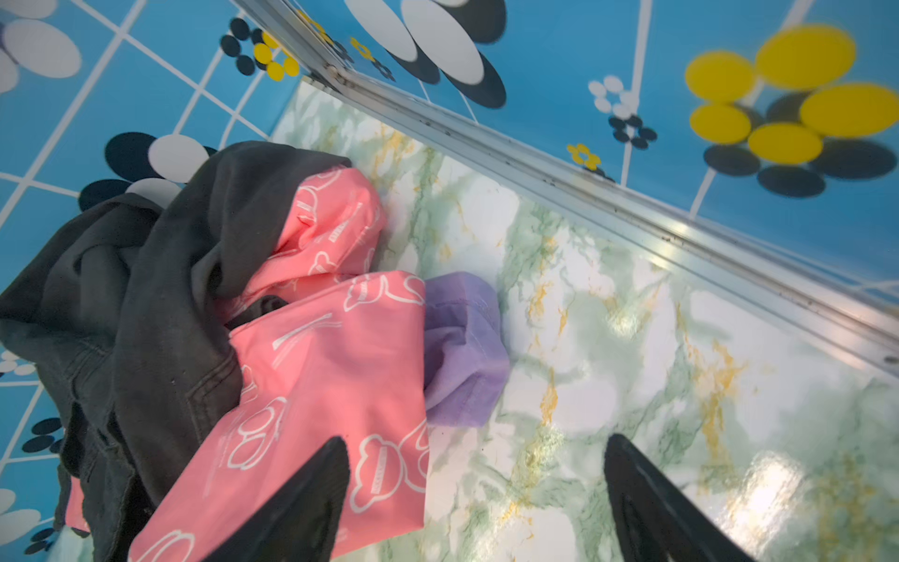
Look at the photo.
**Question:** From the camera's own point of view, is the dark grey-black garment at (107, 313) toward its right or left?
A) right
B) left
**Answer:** B

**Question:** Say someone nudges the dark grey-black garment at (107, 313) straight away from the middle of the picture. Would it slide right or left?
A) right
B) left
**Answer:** B

